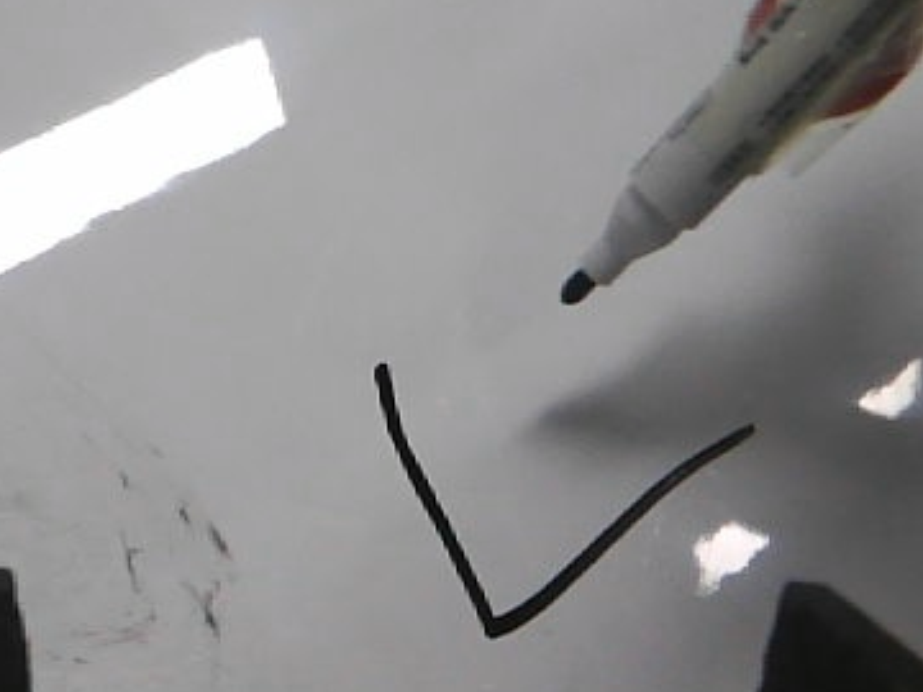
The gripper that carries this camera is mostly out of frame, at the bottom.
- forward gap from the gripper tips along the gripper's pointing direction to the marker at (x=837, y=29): 3.8 inches
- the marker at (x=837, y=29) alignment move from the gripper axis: 2.7 inches right and 1.7 inches up
